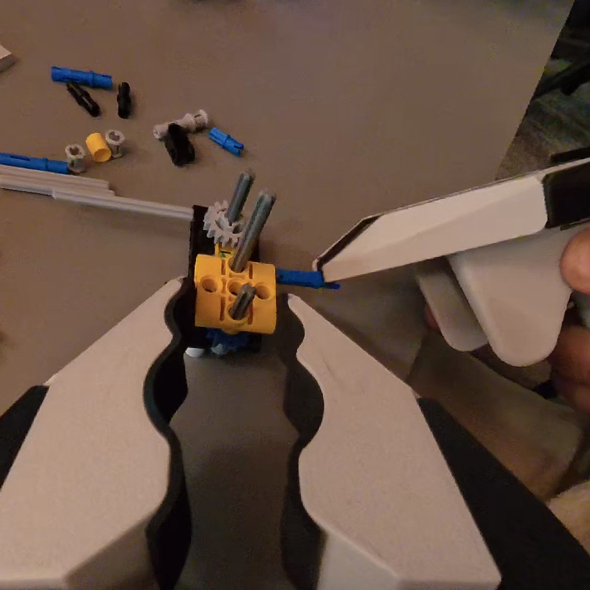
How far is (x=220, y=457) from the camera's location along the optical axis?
15.3 cm

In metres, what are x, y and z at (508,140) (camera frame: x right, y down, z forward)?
(0.116, -0.084, 0.304)

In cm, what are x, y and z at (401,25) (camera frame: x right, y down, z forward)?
(6.1, -16.0, 33.0)

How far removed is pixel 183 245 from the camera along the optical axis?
0.189 m

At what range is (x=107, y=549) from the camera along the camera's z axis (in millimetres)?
61

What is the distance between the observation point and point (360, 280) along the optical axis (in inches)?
8.34

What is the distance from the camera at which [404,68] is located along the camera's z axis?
30.7cm

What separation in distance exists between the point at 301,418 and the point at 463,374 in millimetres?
128

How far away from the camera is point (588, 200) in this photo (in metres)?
0.154

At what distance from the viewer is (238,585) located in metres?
0.135

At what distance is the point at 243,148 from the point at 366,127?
7.6 centimetres

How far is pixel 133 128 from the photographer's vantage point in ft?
0.694

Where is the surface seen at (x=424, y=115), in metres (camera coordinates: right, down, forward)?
(0.067, -0.093, 0.288)

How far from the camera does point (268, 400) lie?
169mm
